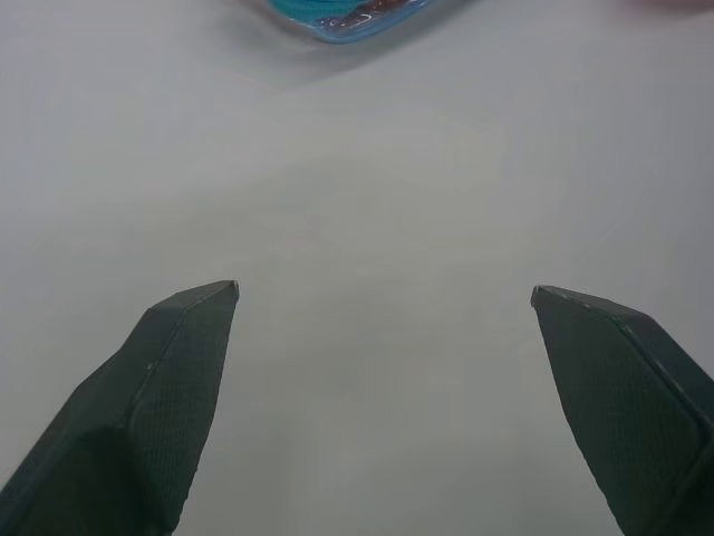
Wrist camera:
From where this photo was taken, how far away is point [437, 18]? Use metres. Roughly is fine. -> About 0.21 metres
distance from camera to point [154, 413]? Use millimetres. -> About 62 millimetres
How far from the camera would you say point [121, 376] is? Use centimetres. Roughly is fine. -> About 6 centimetres
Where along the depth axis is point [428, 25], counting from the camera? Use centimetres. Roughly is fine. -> About 21 centimetres
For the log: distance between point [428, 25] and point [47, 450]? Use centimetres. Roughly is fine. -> About 22 centimetres
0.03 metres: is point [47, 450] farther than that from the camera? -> Yep
